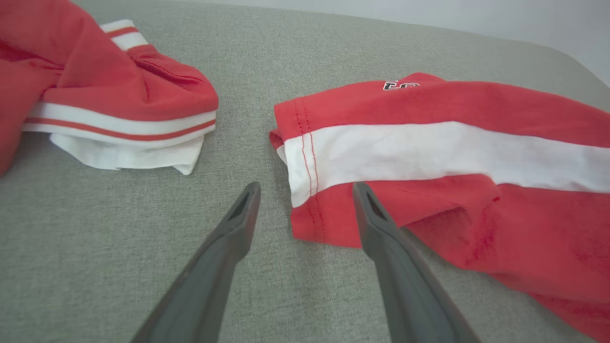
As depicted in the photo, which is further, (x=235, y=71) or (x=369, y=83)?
(x=235, y=71)

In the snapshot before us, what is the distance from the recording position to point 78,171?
135 mm

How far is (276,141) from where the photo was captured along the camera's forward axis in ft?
0.533

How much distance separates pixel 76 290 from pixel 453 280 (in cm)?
20.9

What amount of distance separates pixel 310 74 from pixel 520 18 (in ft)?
2.278

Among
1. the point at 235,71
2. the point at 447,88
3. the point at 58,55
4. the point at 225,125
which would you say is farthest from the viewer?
the point at 235,71

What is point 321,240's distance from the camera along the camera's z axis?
0.444ft

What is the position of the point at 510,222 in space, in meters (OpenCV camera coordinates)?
(0.125, 0.036, 0.137)

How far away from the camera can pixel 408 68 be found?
9.72 inches

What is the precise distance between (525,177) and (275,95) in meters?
0.183

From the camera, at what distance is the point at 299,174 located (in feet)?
0.407

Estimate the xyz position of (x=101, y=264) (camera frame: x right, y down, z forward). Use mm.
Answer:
(-104, 52, 116)

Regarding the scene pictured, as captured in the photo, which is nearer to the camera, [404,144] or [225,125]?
[404,144]

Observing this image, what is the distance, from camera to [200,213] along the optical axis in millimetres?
134

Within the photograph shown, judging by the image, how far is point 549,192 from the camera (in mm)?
144

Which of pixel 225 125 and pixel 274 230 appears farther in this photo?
pixel 225 125

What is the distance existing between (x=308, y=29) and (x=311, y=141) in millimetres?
197

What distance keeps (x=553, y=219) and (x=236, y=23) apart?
0.318 m

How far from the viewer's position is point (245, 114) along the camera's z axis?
17.4cm

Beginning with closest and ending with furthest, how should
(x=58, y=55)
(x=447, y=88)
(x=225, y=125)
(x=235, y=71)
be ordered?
(x=58, y=55), (x=447, y=88), (x=225, y=125), (x=235, y=71)

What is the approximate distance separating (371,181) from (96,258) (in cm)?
15.2

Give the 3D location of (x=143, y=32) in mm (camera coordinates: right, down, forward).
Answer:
(-153, -126, 219)

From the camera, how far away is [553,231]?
5.32 inches
